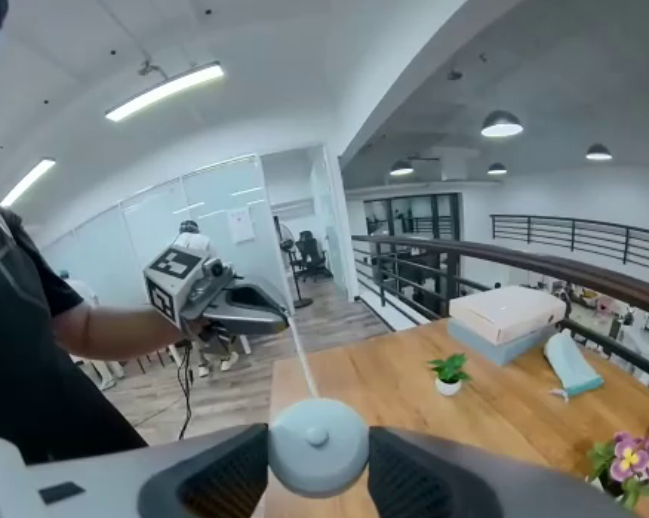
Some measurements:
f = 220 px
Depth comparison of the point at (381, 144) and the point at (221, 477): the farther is the point at (381, 144).
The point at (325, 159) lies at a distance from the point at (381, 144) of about 2.9 metres.
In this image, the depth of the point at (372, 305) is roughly 2.9 metres.
